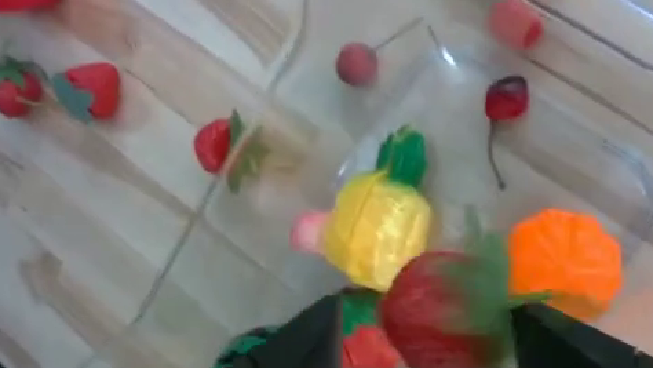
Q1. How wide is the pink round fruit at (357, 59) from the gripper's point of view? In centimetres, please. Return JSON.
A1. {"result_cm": 2.2}

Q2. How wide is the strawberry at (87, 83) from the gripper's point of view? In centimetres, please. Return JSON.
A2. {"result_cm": 3.5}

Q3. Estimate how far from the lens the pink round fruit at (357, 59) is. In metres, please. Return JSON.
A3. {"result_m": 0.229}

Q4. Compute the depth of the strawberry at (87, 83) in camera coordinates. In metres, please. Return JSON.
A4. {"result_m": 0.269}

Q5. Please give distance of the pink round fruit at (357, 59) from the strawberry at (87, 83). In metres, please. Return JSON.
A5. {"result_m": 0.173}

